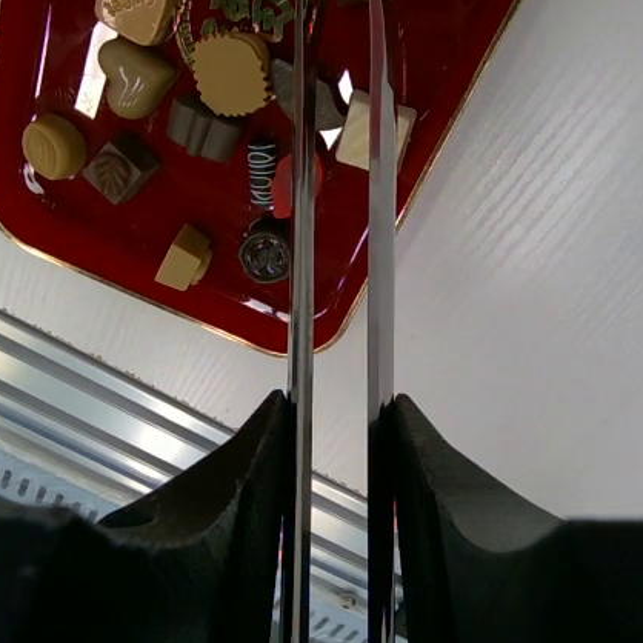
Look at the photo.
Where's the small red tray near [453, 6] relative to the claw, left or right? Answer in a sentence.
The lateral correction needed for the small red tray near [453, 6] is to the right.
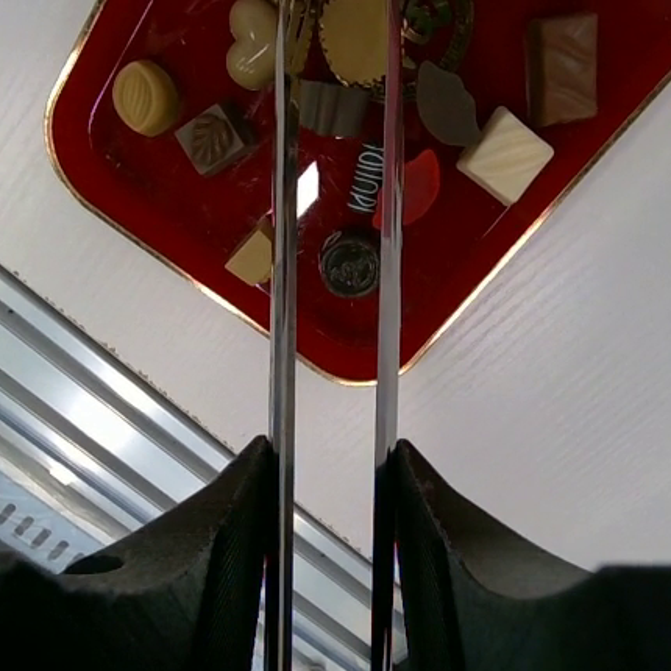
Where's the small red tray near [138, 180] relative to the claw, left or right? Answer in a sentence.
The lateral correction needed for the small red tray near [138, 180] is to the left.
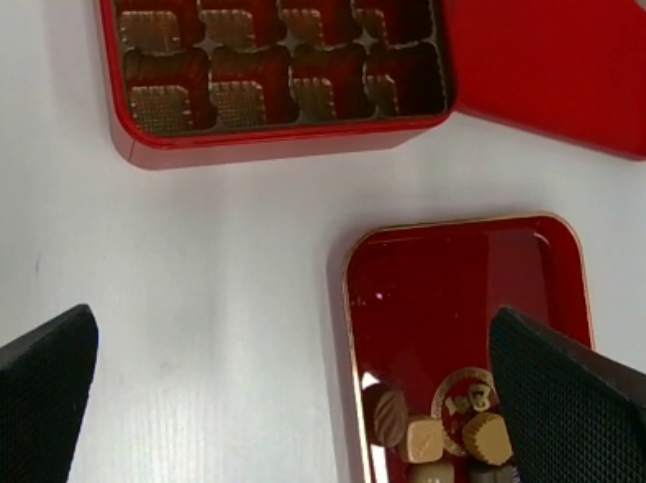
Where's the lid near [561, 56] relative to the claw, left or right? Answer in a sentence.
The lateral correction needed for the lid near [561, 56] is to the right.
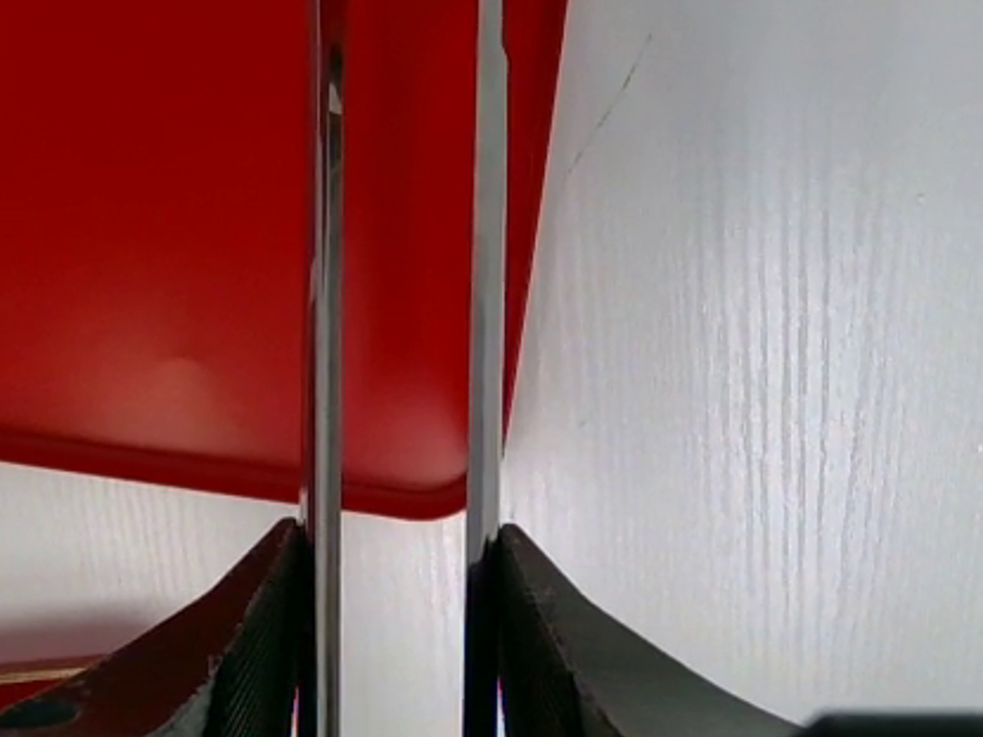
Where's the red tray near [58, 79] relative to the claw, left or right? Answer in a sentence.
The lateral correction needed for the red tray near [58, 79] is to the left.
